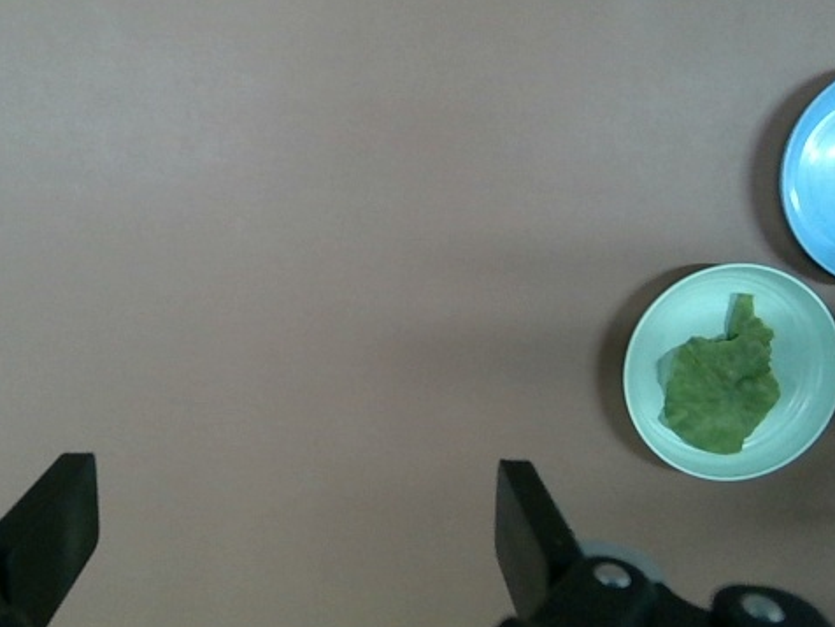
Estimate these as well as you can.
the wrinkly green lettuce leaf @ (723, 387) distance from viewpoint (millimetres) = 616
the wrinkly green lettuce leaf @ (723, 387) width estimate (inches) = 4.9
